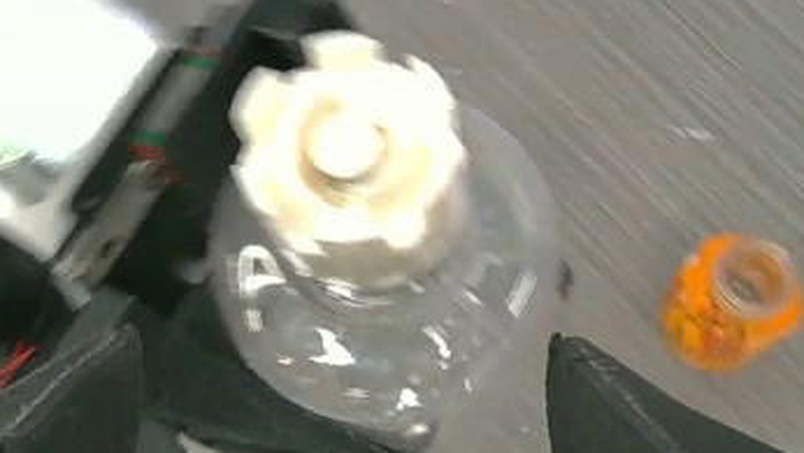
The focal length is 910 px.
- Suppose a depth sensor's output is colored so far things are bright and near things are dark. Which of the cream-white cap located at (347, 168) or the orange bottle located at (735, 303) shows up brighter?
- The orange bottle.
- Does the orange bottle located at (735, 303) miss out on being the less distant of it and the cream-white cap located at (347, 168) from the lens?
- Yes.
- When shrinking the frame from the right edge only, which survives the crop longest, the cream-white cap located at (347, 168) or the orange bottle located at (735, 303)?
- The cream-white cap.
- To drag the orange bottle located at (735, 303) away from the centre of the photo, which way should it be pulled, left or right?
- Right.
